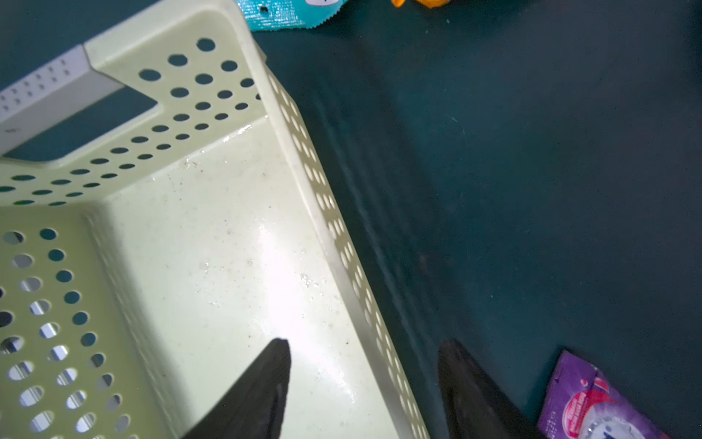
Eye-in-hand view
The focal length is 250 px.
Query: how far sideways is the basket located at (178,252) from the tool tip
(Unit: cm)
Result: 14.2cm to the left
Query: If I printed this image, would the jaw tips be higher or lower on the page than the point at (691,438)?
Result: higher
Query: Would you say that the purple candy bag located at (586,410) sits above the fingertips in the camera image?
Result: no
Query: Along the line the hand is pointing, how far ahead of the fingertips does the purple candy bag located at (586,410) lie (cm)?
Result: 2.5cm
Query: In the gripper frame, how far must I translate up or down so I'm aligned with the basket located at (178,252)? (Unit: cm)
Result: 2.2cm down
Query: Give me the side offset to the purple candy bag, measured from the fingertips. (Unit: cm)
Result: 14.1cm to the right
